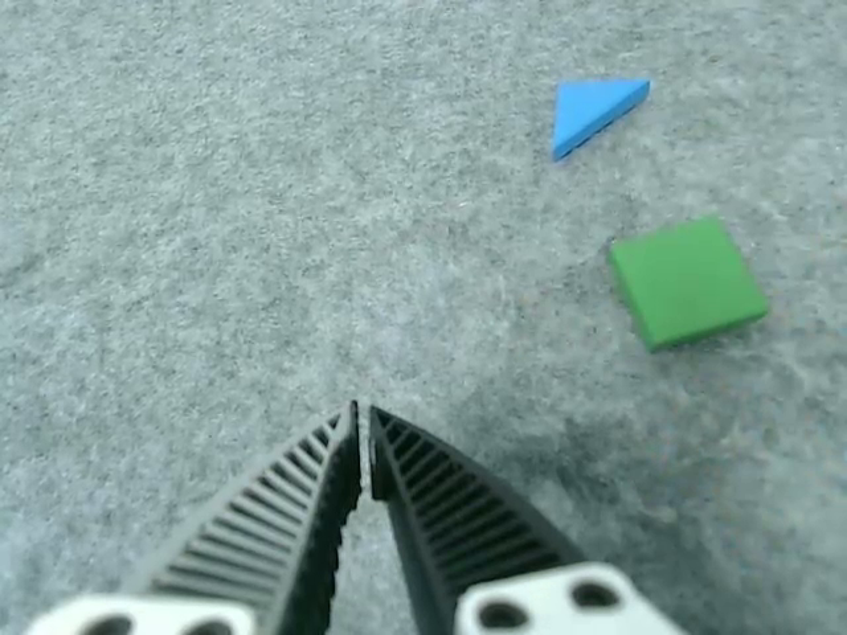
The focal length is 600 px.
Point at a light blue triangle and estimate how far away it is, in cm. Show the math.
Position in the image: (589, 106)
Endpoints: (574, 82), (605, 126)
Size in the image = sqrt((605 - 574)^2 + (126 - 82)^2) = 54 px
Actual size: about 2.2 cm
Depth = focal length * actual size / size in the image = 600 * 2.2 / 54 = 24.4 cm
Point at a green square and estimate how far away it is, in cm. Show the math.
Position in the image: (690, 287)
Endpoints: (626, 300), (745, 262)
Size in the image = sqrt((745 - 626)^2 + (300 - 262)^2) = 125 px
Actual size: about 3.7 cm
Depth = focal length * actual size / size in the image = 600 * 3.7 / 125 = 17.8 cm
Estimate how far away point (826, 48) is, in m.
0.235
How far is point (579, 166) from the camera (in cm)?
22.7
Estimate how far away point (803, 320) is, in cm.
18.1
